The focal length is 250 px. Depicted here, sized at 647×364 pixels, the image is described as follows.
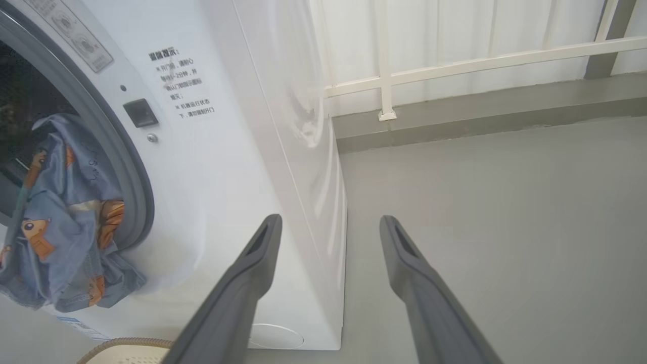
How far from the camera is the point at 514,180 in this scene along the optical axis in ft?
2.25

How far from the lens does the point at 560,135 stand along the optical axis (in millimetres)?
802

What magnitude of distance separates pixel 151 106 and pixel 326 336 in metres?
0.38

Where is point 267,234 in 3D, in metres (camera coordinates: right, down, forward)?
(-0.020, 0.020, 0.090)

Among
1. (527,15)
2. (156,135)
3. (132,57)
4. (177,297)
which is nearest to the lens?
(132,57)

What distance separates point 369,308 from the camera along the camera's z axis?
0.49 meters

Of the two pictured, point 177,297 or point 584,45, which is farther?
point 584,45

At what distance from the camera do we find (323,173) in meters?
0.45

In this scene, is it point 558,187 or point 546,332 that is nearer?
point 546,332

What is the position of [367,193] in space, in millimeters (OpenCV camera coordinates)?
(144, 40, 791)

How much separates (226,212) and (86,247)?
187 mm

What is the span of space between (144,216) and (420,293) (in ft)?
1.06

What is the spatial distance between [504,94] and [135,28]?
1.20m

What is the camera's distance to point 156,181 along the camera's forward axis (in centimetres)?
25.5

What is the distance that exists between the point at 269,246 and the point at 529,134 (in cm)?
107.4

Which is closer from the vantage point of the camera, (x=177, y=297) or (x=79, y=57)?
(x=79, y=57)

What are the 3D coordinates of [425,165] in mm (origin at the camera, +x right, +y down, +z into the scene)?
(350, -52, 837)

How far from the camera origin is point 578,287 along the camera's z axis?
16.64 inches

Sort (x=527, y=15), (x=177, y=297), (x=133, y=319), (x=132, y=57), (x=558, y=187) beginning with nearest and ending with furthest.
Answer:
(x=132, y=57), (x=177, y=297), (x=133, y=319), (x=558, y=187), (x=527, y=15)

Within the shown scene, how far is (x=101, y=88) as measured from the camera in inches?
7.87

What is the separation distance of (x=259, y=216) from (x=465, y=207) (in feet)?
1.98

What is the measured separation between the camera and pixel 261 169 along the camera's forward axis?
0.692 ft

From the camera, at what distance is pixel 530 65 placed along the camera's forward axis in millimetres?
926
